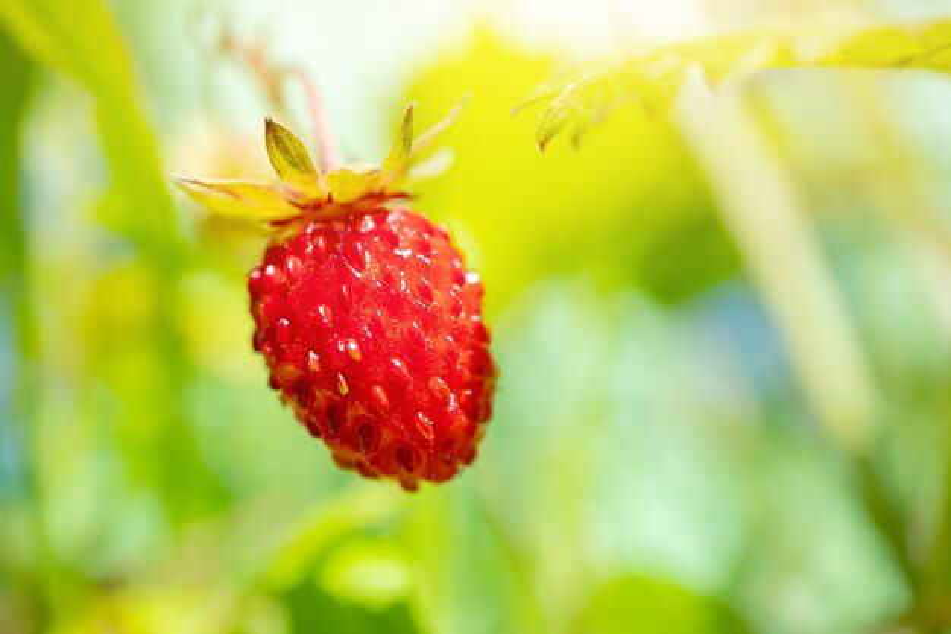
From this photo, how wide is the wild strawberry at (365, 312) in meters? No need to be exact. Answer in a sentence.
Width-wise, the wild strawberry at (365, 312) comes in at 0.01 meters.
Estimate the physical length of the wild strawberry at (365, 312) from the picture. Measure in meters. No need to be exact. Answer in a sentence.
End to end, the wild strawberry at (365, 312) spans about 0.02 meters.
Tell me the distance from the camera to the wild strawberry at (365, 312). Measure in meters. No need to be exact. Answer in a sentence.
From the lens, the wild strawberry at (365, 312) is about 0.10 meters away.
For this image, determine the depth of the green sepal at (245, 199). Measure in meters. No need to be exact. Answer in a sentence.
The green sepal at (245, 199) is at a depth of 0.11 meters.
